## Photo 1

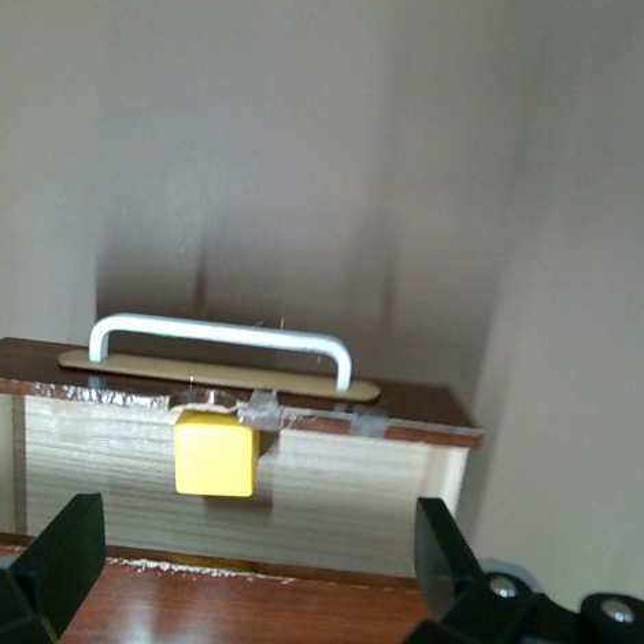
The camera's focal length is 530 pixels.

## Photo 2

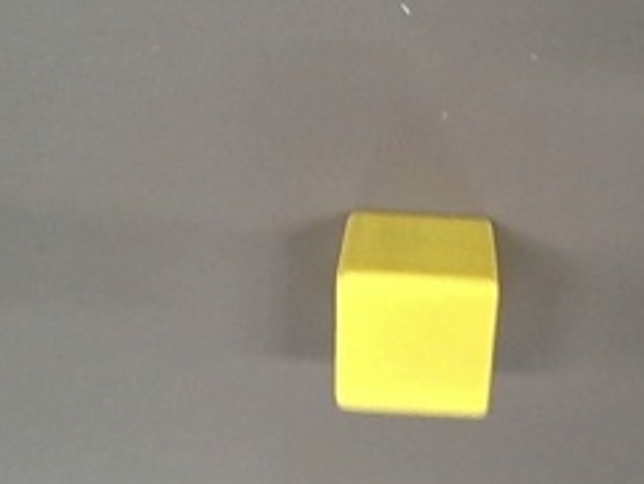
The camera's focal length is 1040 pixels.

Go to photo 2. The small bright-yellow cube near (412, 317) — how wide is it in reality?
approximately 1.9 inches
